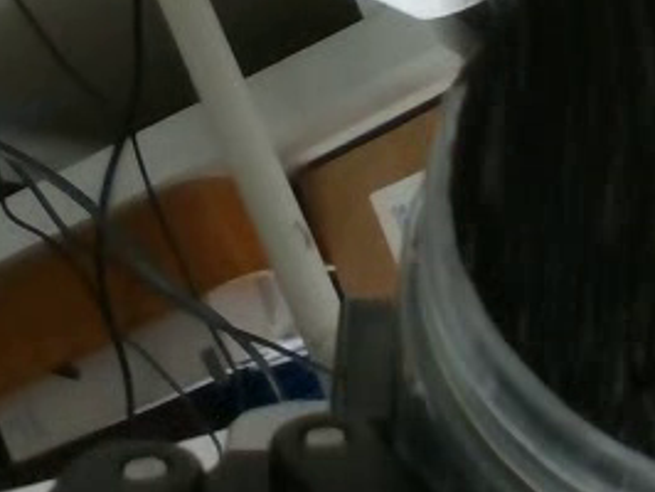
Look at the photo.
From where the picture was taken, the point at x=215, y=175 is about 1.2 m away.
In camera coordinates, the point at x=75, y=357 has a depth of 1.3 m.
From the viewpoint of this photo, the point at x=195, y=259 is 1.2 m away.
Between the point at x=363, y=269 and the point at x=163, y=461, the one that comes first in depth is the point at x=163, y=461.
